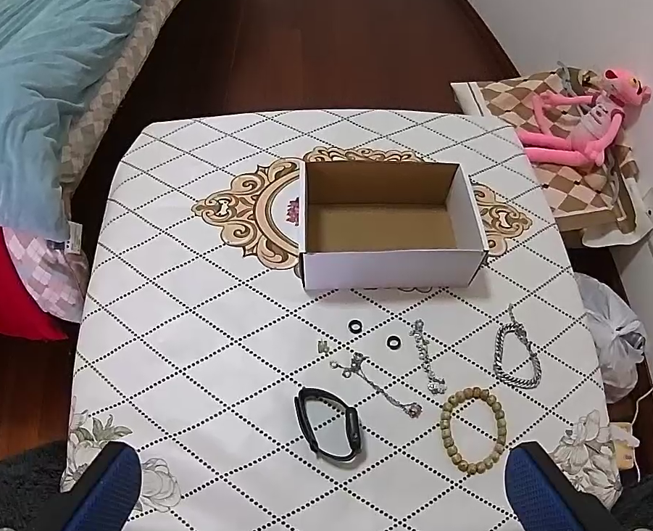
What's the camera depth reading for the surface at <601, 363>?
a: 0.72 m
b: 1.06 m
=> a
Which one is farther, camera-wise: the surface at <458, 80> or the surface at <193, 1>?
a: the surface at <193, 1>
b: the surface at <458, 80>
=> a
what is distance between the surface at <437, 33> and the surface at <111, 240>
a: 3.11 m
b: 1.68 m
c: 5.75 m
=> b
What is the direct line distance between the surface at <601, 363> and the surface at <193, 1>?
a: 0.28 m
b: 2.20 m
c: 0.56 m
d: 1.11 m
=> b
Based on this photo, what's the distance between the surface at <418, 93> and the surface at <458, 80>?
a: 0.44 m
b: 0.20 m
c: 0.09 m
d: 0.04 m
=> b
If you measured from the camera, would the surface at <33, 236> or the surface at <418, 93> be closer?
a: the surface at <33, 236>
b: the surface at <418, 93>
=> a
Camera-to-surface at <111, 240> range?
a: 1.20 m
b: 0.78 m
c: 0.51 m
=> c
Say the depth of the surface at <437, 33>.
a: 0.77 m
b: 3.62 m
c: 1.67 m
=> c
